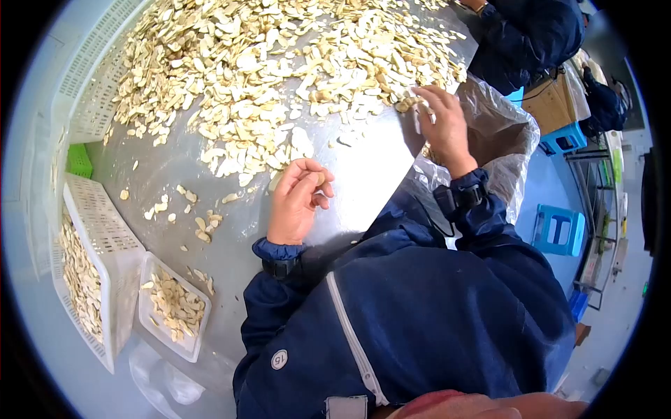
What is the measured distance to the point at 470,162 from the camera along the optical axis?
0.311m

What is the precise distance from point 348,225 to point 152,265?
0.466 m

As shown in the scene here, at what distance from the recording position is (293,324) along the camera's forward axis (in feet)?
0.820

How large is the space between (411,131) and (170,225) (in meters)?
0.541

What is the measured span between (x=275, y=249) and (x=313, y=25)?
470mm

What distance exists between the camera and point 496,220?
29.8cm

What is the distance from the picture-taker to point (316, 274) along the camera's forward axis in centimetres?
33.8

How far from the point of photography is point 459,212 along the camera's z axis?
0.340 meters

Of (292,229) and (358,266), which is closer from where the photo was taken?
(358,266)

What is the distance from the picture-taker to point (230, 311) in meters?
0.387

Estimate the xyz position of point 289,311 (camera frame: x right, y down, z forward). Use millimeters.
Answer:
(-57, 157, 277)

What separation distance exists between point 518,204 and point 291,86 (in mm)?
642

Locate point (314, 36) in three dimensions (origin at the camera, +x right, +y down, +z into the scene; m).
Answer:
(-0.033, -0.357, 0.362)

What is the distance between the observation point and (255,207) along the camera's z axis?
0.380 metres

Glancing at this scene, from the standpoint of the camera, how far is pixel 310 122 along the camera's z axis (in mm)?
374

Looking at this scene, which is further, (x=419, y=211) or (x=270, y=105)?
(x=419, y=211)

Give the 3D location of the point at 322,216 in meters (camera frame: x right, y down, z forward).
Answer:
(-0.012, 0.026, 0.385)

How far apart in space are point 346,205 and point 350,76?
9.78 inches

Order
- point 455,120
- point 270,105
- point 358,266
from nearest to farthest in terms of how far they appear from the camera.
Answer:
point 358,266
point 455,120
point 270,105

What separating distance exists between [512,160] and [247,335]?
787 mm

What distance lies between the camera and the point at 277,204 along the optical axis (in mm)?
308

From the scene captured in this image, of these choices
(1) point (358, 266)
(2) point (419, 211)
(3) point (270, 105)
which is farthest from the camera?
(2) point (419, 211)
